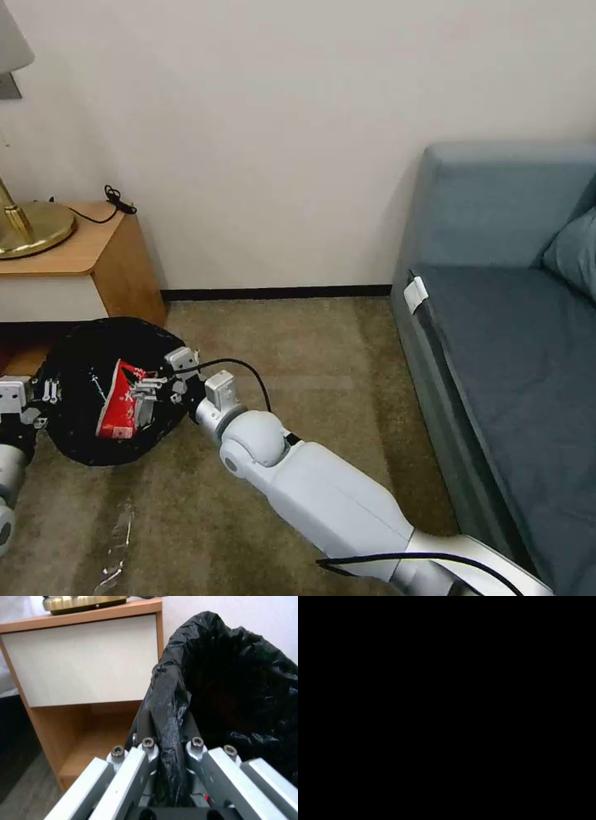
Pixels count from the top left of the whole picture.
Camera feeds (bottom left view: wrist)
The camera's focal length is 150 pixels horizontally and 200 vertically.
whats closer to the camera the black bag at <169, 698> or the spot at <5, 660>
The black bag at <169, 698>

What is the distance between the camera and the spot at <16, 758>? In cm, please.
69.7 cm

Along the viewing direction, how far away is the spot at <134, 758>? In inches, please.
3.2 in

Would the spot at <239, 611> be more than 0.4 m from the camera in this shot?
Yes

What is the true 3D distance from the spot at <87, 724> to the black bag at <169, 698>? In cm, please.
67.6 cm

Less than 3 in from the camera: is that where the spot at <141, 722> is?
No

